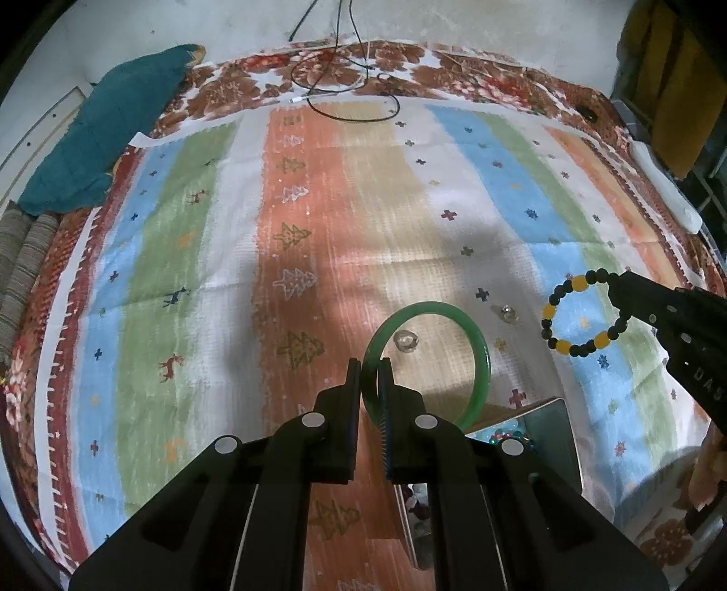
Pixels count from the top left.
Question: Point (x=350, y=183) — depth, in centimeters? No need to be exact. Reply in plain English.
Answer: From the lens, point (x=350, y=183) is about 34 centimeters away.

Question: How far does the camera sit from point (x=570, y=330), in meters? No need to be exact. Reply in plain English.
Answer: The z-distance from the camera to point (x=570, y=330) is 0.26 meters.

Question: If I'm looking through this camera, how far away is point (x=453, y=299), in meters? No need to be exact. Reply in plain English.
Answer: Seen from the camera, point (x=453, y=299) lies at a depth of 0.27 meters.

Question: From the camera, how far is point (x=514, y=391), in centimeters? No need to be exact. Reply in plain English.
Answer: Looking through the camera, point (x=514, y=391) is about 23 centimeters away.

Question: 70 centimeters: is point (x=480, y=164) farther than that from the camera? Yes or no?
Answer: no

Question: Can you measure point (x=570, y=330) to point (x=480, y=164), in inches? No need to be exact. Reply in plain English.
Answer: Going straight from point (x=570, y=330) to point (x=480, y=164) covers 11 inches.

